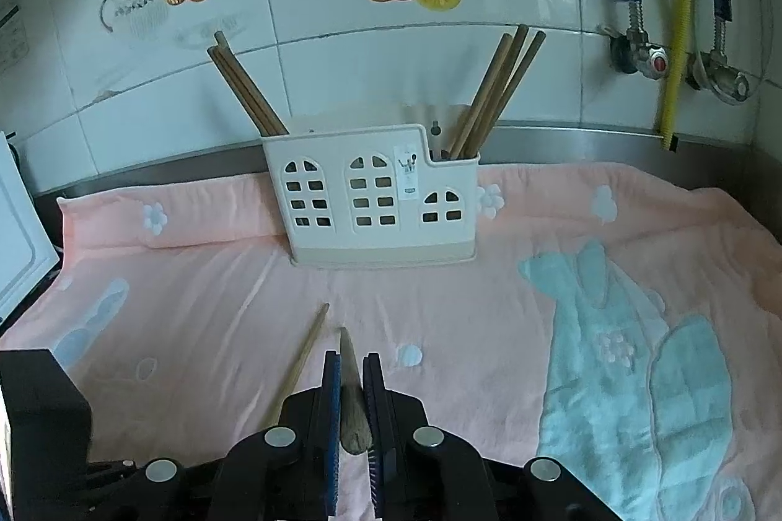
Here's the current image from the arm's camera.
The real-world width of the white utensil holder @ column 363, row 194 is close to 18.6 cm.
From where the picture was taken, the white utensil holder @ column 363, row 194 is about 33.5 cm away.
